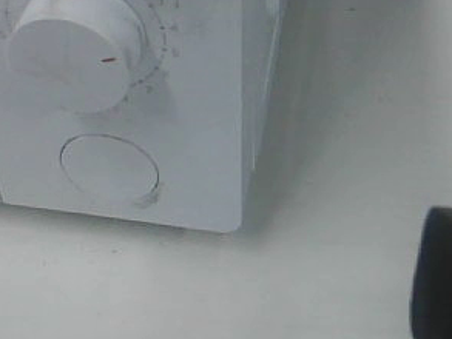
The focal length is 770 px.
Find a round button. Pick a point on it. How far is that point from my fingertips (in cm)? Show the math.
Where the fingertips would meet: pixel (184, 264), depth: about 12.0 cm
Round button: pixel (110, 171), depth: about 27.3 cm
Ahead = object depth - fingertip depth = 27.3 - 12.0 = 15.3 cm
Right of the fingertips: about -2.6 cm
Down from the fingertips: about 0.7 cm
Distance = sqrt(ahead^2 + right^2 + down^2) = sqrt(15.3^2 + (-2.6)^2 + 0.7^2) = 15.5 cm
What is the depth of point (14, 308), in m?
0.284
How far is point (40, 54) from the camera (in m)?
0.218
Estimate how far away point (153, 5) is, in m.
0.219
